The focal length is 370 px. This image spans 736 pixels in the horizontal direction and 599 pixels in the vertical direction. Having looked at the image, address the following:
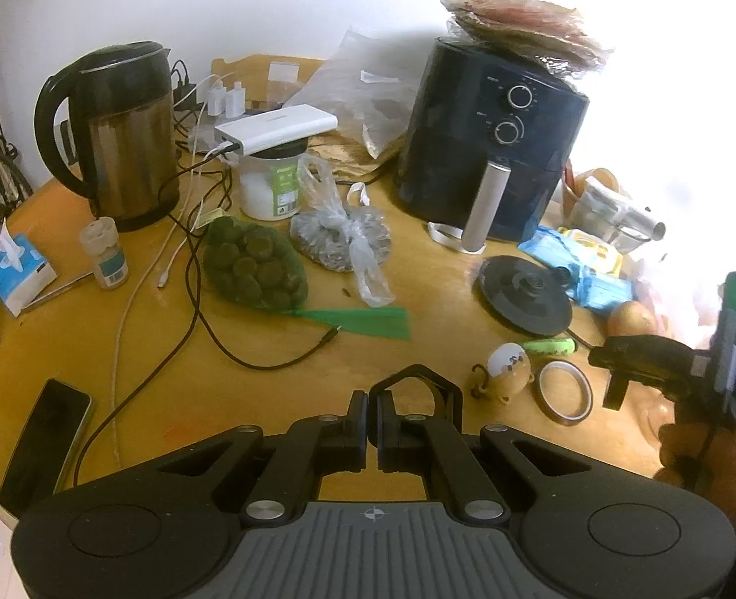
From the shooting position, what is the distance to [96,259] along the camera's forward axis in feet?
1.070

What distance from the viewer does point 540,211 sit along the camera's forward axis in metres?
0.501

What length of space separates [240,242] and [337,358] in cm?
16.8

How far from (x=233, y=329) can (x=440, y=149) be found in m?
0.342

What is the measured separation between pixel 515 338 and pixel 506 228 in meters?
0.184

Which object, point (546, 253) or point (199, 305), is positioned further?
point (546, 253)

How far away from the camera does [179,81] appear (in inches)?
24.15

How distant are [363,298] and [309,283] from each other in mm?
68

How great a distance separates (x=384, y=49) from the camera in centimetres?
62.7

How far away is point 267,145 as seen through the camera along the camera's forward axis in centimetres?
39.2

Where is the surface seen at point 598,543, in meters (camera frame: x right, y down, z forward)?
(0.039, 0.040, 0.043)

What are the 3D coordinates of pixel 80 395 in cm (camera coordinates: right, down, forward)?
(-27.0, 8.5, 26.1)

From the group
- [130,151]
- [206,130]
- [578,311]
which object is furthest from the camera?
[206,130]

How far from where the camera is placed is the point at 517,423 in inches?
13.10

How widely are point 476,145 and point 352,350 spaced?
301 millimetres

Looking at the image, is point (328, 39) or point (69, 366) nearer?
point (69, 366)

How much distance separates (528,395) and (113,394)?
417mm

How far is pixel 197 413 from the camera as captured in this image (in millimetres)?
288

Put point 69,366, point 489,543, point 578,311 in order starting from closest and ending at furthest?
point 489,543 < point 69,366 < point 578,311

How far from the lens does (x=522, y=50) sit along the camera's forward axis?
0.341 metres

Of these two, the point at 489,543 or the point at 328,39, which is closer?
the point at 489,543

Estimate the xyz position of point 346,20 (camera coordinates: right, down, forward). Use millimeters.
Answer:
(-49, -590, 617)

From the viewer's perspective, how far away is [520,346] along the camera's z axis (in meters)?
0.391
